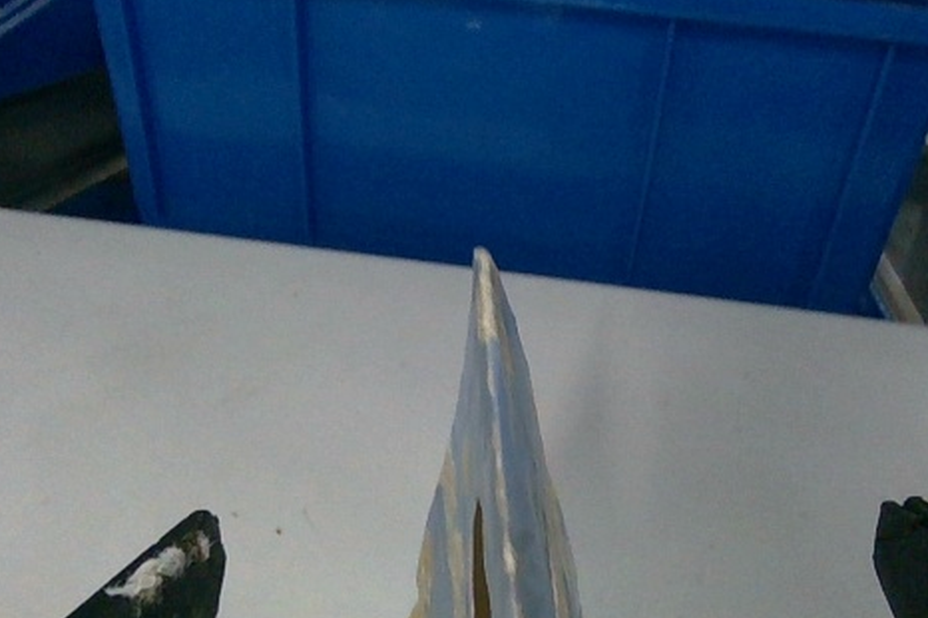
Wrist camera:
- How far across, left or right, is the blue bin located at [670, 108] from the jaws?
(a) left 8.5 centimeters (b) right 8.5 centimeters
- b
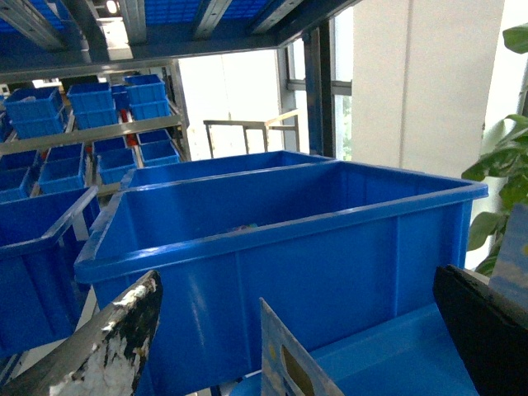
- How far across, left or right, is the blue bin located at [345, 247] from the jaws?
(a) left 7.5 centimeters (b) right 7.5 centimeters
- b
